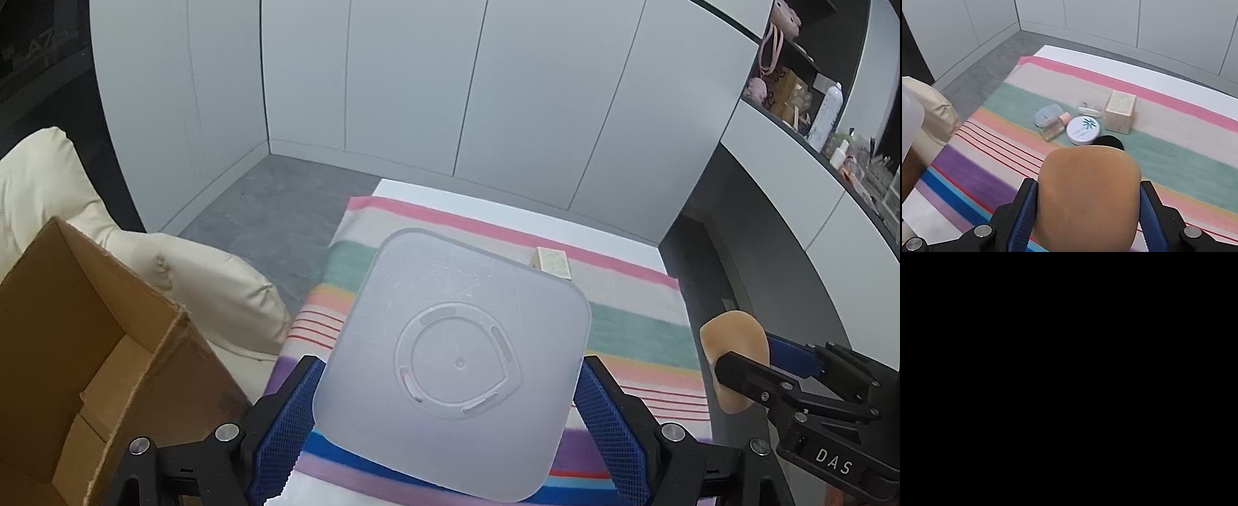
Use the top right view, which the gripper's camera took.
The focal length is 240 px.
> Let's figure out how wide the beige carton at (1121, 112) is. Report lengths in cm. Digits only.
4.6
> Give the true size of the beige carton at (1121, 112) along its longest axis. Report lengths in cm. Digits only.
6.8
